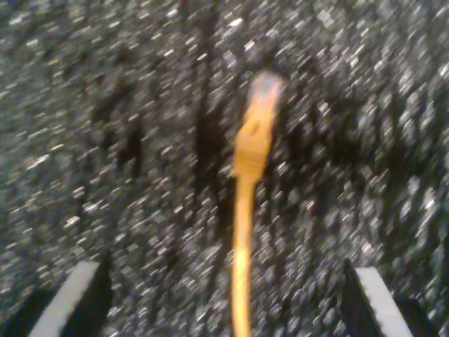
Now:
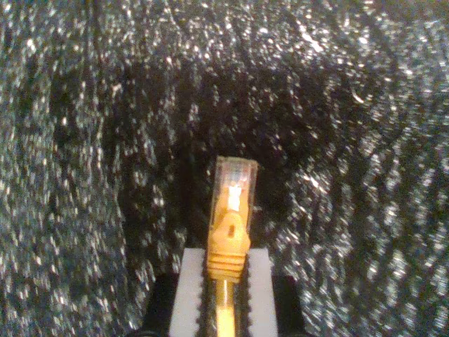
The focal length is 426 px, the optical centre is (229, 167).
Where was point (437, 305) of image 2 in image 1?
out of view
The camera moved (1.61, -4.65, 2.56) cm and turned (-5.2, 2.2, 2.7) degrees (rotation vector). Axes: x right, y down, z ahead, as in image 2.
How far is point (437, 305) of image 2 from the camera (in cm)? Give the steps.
Same point in image 1: out of view, so can't triangulate
Estimated depth ≈ 17.6 cm
